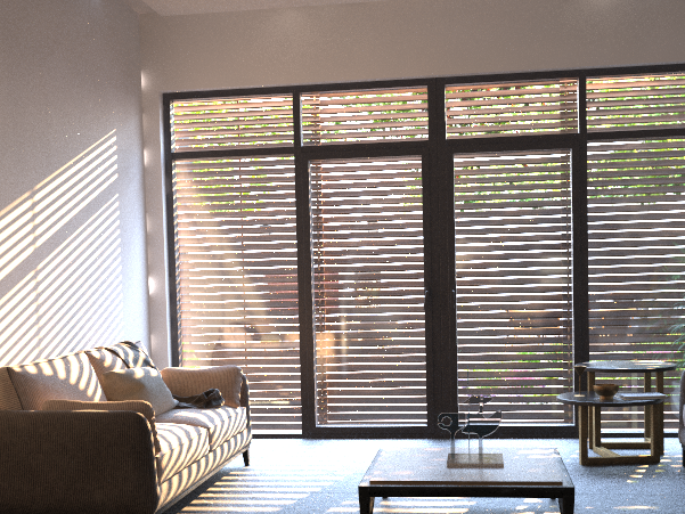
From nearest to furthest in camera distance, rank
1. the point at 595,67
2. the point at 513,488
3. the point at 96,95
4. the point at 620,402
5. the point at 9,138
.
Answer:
the point at 513,488 → the point at 9,138 → the point at 620,402 → the point at 96,95 → the point at 595,67

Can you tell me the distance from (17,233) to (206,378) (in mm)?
1676

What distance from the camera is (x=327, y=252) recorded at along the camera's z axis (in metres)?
8.41

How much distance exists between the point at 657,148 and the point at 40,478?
5.41 m

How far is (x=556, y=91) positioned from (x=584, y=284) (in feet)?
5.07

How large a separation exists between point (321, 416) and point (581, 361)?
2.17 metres

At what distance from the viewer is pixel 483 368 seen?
8.23 meters

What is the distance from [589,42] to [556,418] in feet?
9.72

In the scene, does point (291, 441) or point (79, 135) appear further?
point (291, 441)

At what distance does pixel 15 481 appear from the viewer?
5017 millimetres

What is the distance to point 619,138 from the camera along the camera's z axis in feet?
26.4

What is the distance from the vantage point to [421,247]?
8311 mm

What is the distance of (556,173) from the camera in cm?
818

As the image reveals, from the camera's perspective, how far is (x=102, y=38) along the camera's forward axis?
300 inches

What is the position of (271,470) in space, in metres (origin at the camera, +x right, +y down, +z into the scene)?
(-0.49, 1.49, 6.94)

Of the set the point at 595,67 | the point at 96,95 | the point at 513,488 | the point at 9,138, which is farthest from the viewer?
the point at 595,67

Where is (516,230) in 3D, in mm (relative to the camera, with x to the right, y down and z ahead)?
(1405, -206, 8214)

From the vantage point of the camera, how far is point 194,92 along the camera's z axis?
8.52 metres

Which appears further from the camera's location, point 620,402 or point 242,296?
point 242,296

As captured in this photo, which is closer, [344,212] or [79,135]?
[79,135]

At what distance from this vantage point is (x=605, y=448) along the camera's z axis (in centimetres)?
724

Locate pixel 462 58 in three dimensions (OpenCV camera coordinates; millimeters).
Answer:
(940, -1552, 8128)

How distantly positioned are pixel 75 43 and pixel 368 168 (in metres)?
2.54
